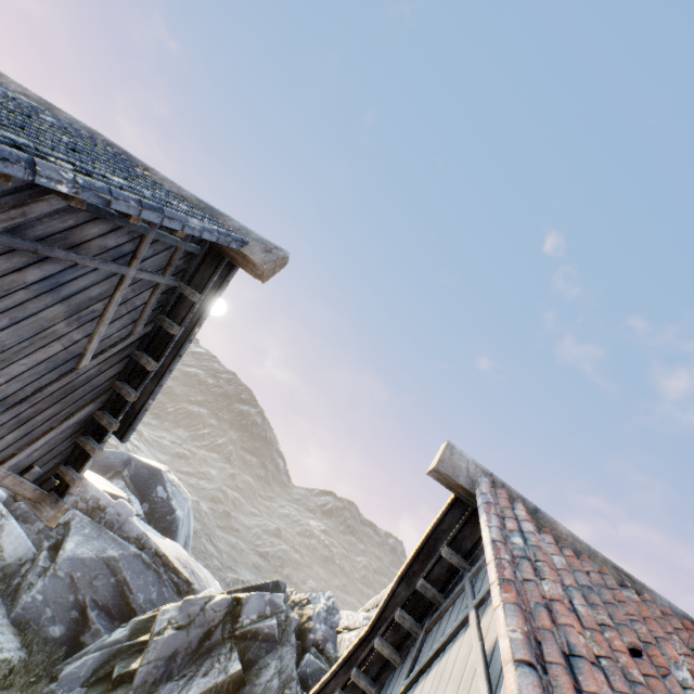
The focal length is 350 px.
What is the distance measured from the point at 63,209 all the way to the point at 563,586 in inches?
179

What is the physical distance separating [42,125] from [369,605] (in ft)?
43.7

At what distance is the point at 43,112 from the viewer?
3791mm

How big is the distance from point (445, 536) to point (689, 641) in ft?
6.32

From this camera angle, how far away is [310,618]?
9.19 meters

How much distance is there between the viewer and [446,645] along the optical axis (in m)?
2.95

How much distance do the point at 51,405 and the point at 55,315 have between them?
1.06 metres

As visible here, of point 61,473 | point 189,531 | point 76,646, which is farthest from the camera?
point 189,531

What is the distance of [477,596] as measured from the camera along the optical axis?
9.59ft

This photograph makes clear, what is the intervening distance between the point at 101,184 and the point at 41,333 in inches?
58.8

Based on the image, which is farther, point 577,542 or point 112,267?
point 577,542

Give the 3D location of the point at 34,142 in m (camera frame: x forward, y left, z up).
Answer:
(2.39, 2.16, 1.41)

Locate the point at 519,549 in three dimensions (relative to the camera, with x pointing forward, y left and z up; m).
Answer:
(2.49, -1.24, -1.45)

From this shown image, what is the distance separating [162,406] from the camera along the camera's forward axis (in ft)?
260

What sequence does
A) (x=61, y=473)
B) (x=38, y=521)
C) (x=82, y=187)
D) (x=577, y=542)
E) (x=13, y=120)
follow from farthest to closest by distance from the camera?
1. (x=38, y=521)
2. (x=61, y=473)
3. (x=577, y=542)
4. (x=13, y=120)
5. (x=82, y=187)

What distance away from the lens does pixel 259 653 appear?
807cm

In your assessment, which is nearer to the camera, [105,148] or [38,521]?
[105,148]

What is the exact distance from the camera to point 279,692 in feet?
23.7

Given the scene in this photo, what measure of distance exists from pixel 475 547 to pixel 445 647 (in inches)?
34.9

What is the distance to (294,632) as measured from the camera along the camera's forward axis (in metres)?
8.68

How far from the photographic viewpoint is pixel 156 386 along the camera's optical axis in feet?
12.8

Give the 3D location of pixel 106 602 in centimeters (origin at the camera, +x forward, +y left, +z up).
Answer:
(1005, 696, -740)

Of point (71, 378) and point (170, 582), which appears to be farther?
point (170, 582)
